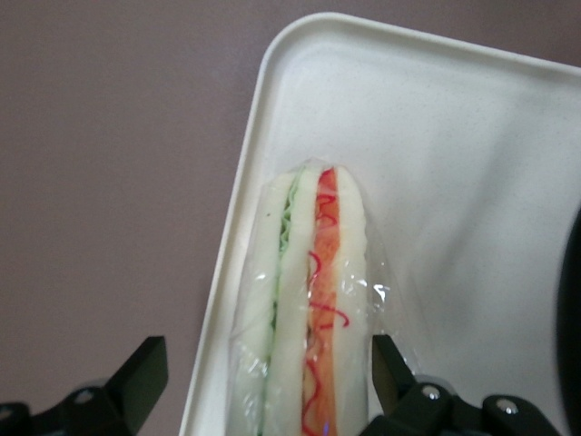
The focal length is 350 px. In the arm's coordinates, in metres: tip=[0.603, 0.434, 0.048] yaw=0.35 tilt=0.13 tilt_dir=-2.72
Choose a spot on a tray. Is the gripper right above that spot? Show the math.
Tray: pixel (457, 133)
Where the gripper would land: (272, 338)
Gap right in the image ≈ 0.089 m
Gap up in the image ≈ 0.090 m
Image right, in the arm's axes = (cos(yaw), sin(yaw)) = (cos(0.35), sin(0.35)) = (0.939, 0.343)
Image up, in the arm's axes = (-sin(yaw), cos(yaw)) = (-0.343, 0.939)
Move = gap right · image right + gap up · image up = 0.089 · (0.939, 0.343) + 0.090 · (-0.343, 0.939) = (0.053, 0.115) m
Goal = tip + move = (0.603, 0.434) + (0.053, 0.115) = (0.656, 0.549) m
Length of the move = √(0.053² + 0.115²) = 0.127 m
Lined up (within 0.02 m)? 0.127 ≥ 0.02, so no
